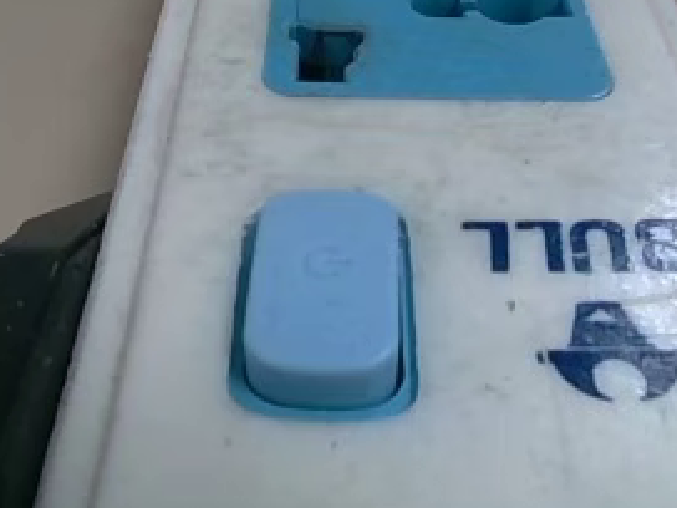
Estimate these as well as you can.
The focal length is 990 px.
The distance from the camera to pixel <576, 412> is 0.065 metres.
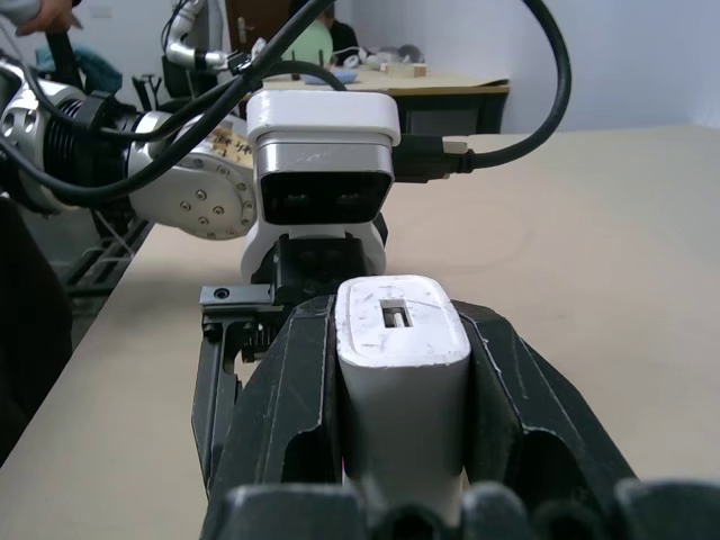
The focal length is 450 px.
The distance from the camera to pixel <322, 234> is 0.178 metres.
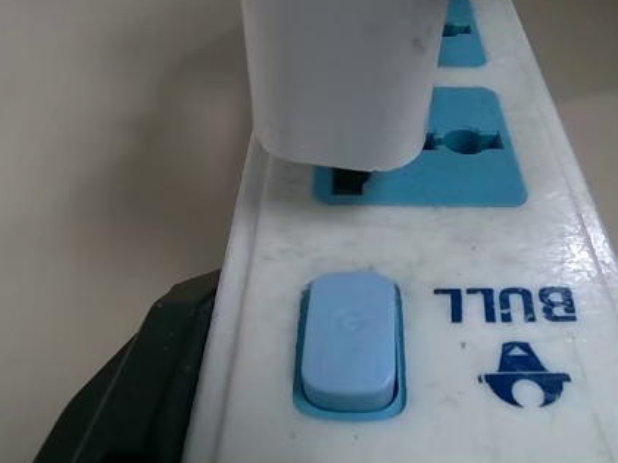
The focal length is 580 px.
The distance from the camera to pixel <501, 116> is 0.101 metres.
